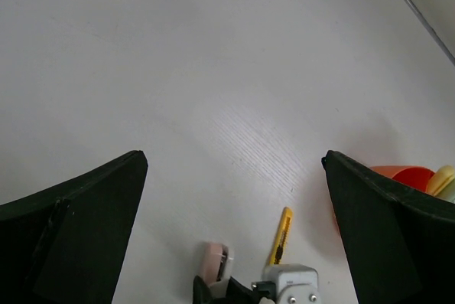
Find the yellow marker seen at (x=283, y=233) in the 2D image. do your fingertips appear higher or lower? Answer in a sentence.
The fingertips are higher in the 2D image.

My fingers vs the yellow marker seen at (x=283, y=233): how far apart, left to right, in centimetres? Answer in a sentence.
For the fingers to line up with the yellow marker seen at (x=283, y=233), the hand should shift 5.6 centimetres to the right.

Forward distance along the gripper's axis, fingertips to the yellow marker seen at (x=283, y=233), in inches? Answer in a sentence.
Depth-wise, along the approach, the yellow marker seen at (x=283, y=233) lies in front of the fingers by 2.4 inches.

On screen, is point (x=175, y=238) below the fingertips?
Yes.

